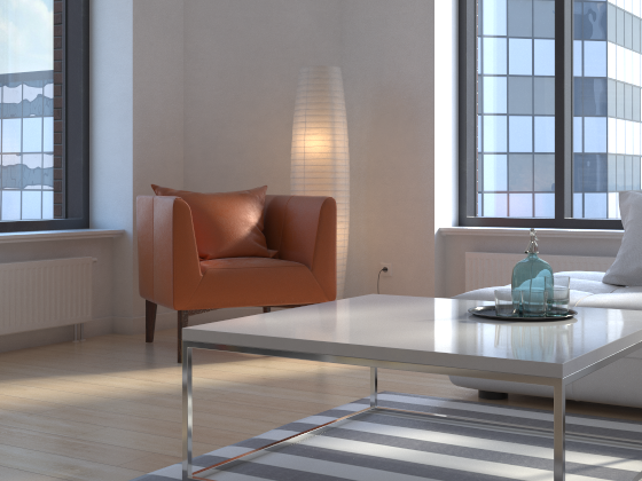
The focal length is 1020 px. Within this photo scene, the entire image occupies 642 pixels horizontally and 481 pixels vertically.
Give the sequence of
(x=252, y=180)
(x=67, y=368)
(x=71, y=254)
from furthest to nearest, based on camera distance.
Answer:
(x=252, y=180)
(x=71, y=254)
(x=67, y=368)

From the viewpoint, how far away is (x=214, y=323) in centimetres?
295

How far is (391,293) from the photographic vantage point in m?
6.25

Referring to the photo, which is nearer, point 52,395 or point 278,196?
point 52,395

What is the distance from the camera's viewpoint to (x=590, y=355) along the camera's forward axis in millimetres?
2449

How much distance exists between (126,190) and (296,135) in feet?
3.37

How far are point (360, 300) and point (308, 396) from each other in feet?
2.38

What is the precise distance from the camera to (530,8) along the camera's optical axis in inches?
243

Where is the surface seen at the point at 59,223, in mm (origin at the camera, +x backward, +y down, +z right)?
(-5787, -96, -1492)

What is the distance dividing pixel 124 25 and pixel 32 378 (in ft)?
7.38

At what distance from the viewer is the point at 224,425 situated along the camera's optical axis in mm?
3617

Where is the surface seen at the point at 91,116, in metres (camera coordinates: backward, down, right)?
(-5.95, -0.73, -1.35)

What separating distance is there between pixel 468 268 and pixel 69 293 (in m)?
2.29

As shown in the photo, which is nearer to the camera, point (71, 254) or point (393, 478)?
point (393, 478)

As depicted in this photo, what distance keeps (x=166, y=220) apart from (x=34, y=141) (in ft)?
4.44

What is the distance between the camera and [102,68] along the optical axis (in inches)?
232

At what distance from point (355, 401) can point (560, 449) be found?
5.74 feet

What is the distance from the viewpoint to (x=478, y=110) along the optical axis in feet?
20.9

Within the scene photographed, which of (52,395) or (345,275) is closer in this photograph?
(52,395)

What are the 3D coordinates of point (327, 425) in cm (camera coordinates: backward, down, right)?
(-349, 63, 2)

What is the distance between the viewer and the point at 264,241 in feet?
17.7

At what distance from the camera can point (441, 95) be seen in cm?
611

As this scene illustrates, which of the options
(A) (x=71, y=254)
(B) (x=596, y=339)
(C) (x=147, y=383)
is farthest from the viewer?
(A) (x=71, y=254)
